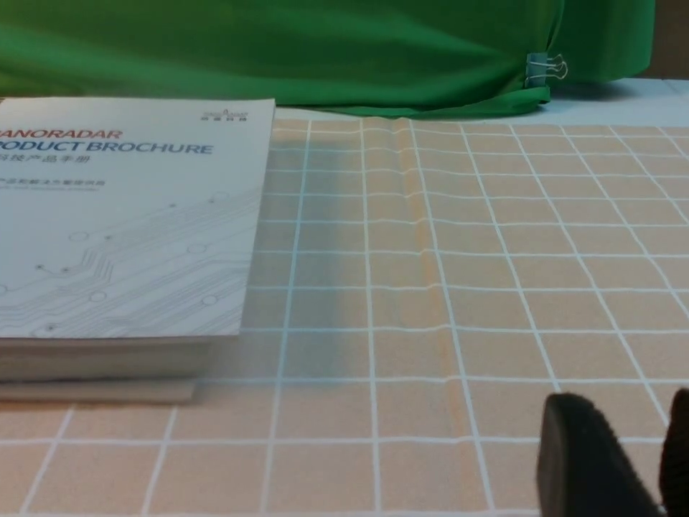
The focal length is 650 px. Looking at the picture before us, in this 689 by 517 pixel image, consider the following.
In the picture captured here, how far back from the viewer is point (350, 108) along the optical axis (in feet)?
1.924

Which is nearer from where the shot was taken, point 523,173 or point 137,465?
point 137,465

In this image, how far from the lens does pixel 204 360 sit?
0.303 metres

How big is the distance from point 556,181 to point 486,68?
0.147 metres

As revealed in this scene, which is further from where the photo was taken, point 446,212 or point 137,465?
point 446,212

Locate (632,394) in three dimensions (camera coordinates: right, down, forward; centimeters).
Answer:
(13.7, 6.5, 30.0)

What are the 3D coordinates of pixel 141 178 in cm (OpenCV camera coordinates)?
(-12.1, -4.8, 40.2)

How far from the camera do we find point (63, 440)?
294 mm

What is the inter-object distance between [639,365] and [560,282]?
73 millimetres

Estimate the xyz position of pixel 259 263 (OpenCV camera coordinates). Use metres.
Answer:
(-0.052, 0.003, 0.401)

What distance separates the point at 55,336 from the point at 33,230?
0.094 metres

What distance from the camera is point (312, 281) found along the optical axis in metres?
0.384

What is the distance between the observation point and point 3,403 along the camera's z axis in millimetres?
312

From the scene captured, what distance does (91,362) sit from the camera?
0.301 m

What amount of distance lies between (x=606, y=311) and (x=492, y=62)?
11.58 inches

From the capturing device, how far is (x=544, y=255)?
396 mm

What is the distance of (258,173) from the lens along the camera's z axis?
40.5 centimetres

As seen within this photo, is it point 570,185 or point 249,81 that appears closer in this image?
point 570,185

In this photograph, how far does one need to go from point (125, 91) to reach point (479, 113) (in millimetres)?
306

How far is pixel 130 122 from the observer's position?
46.8 cm

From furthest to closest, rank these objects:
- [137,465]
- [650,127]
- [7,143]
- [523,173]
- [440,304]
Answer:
[650,127] > [523,173] > [7,143] > [440,304] > [137,465]

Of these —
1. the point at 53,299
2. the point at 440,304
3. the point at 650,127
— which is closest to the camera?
the point at 53,299

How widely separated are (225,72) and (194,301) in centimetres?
33.4
